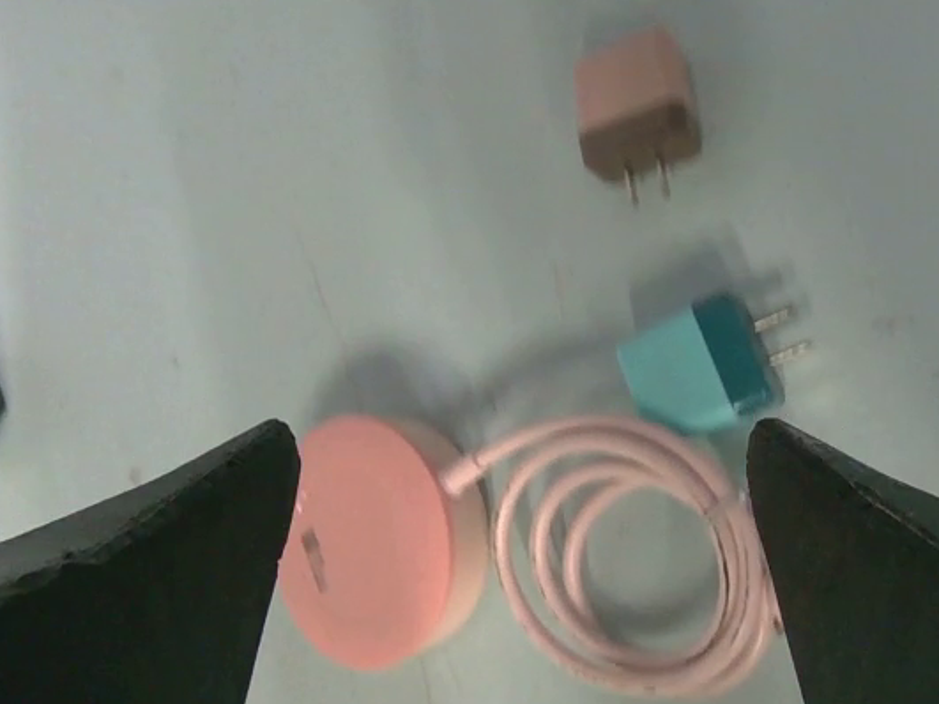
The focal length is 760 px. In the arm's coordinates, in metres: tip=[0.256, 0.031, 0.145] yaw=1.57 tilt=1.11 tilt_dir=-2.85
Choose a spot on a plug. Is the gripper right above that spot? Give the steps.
Plug: at (633, 92)
Spot straight below the gripper: (707, 443)
Gap right in the picture: about -0.019 m
Gap up in the picture: about 0.126 m
Picture right, in the arm's axes = (cos(yaw), sin(yaw)) = (cos(1.57), sin(1.57)) = (0.001, 1.000)
Picture up, in the arm's axes = (-sin(yaw), cos(yaw)) = (-1.000, 0.001)
Move = gap right * picture right + gap up * picture up = -0.019 * (0.001, 1.000) + 0.126 * (-1.000, 0.001) = (-0.126, -0.019) m
New position = tip + move = (0.256, 0.031) + (-0.126, -0.019) = (0.130, 0.012) m
Length of the move = sqrt((-0.126)^2 + (-0.019)^2) = 0.127 m
Lined up (within 0.02 m)? 0.127 >= 0.02, so no
